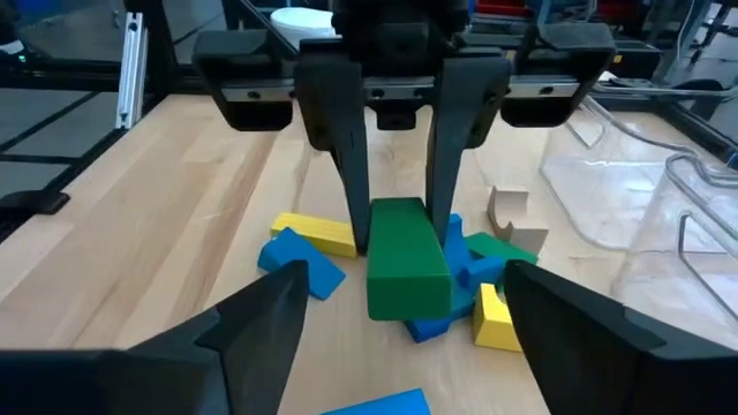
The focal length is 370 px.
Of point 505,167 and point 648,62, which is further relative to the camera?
point 648,62

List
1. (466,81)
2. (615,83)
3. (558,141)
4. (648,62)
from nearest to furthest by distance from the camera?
1. (466,81)
2. (558,141)
3. (615,83)
4. (648,62)

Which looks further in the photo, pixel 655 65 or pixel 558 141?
pixel 655 65

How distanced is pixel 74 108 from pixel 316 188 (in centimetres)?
257.1

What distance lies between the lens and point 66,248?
0.30 m

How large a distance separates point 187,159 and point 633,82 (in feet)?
2.15

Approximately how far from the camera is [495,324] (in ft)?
0.75

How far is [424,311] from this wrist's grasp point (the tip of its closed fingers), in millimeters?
12

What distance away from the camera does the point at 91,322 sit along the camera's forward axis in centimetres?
24.9

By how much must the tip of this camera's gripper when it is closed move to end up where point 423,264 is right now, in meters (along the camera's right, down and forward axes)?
(0.005, -0.002, 0.004)

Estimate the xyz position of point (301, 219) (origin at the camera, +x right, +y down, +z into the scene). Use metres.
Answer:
(-0.060, 0.009, 0.316)

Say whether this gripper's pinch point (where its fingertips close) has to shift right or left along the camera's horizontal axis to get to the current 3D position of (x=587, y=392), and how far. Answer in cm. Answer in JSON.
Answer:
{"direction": "right", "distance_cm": 3.1}

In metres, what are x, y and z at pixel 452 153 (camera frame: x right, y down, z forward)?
(0.033, -0.023, 0.157)

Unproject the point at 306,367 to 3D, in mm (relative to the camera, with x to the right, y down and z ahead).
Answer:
(-41, 98, 231)

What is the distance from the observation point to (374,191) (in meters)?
0.38

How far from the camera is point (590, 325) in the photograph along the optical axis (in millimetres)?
70

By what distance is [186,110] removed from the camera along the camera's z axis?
0.51m

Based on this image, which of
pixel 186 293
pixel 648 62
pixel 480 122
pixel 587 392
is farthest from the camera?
pixel 648 62

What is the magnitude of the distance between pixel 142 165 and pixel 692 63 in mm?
3698

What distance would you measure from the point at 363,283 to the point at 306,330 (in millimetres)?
56

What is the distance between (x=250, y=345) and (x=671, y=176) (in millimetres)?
249

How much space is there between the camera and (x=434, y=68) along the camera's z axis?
6.85 inches

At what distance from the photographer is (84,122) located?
84.40 inches

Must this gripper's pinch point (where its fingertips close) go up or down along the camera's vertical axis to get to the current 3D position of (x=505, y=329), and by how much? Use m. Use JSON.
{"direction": "down", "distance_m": 0.055}

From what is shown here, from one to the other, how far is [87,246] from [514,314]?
338 mm

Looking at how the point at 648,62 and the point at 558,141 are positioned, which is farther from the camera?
the point at 648,62

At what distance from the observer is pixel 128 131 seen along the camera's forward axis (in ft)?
1.49
